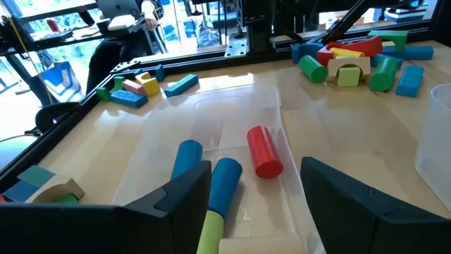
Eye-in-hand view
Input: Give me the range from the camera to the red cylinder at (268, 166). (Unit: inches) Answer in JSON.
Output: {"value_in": 9.3}
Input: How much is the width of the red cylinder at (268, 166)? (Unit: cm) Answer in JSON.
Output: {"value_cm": 2.7}
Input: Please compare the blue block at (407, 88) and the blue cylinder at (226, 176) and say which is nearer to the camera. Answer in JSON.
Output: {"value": "blue cylinder"}
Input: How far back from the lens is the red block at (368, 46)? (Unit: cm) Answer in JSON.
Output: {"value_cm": 40.4}
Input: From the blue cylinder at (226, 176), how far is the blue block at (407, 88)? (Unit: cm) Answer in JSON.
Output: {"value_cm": 29.9}
